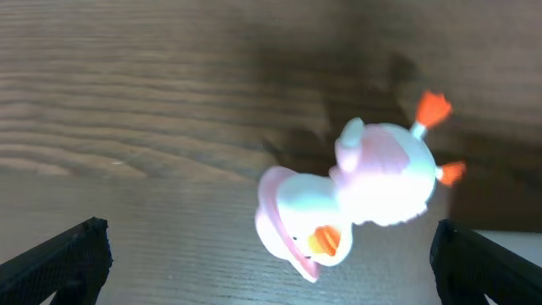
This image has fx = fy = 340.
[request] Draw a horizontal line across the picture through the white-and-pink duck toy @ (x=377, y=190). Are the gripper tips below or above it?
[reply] Below
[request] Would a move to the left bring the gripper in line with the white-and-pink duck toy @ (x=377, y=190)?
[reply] No
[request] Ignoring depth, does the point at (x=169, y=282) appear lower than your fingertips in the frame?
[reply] Yes
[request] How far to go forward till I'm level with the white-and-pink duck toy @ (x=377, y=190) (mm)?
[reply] 71
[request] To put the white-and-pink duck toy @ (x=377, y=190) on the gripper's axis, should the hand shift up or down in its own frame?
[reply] down
